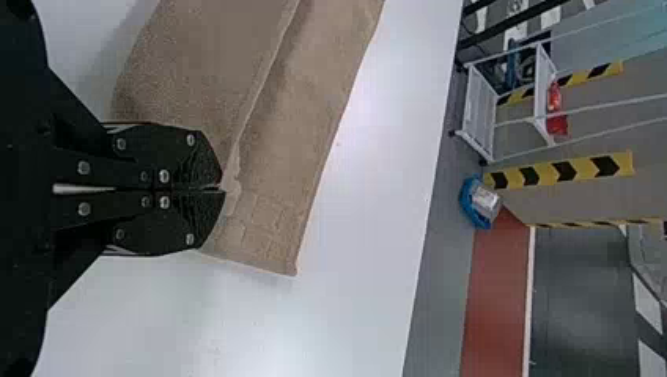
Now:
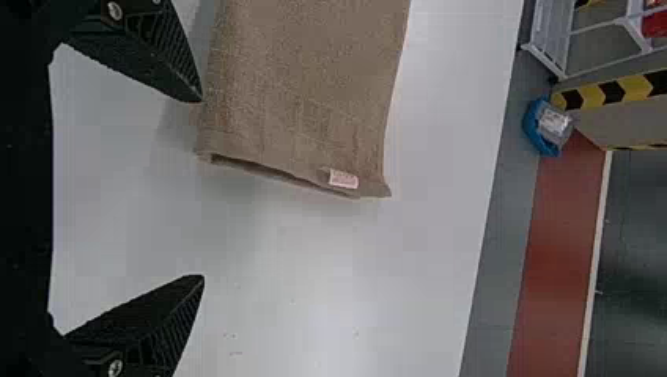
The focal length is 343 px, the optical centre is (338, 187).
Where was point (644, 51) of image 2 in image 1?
[549, 144]
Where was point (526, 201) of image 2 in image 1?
[463, 271]
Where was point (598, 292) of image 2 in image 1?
[532, 363]
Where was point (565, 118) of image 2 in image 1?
[494, 196]
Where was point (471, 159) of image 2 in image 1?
[404, 225]
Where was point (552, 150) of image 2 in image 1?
[485, 223]
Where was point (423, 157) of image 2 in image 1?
[363, 221]
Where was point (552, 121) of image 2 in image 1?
[484, 198]
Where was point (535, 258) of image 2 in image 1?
[474, 328]
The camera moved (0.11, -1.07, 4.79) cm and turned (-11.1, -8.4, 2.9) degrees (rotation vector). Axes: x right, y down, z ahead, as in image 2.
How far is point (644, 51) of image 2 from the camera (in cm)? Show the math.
Same point in image 1: (549, 144)
Lens distortion: small
Corrected for the turn = (549, 144) rotated by (11.1, 8.4, -2.9) degrees = (635, 50)
Disparity in x = 635 - 644 = -9 px, too small to triangulate
Depth ≈ 162.0 cm
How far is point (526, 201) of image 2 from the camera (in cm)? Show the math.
Same point in image 1: (463, 271)
Lens distortion: small
Corrected for the turn = (463, 271) rotated by (11.1, 8.4, -2.9) degrees = (522, 198)
Disparity in x = 522 - 526 = -4 px, too small to triangulate
Depth ≈ 191.2 cm
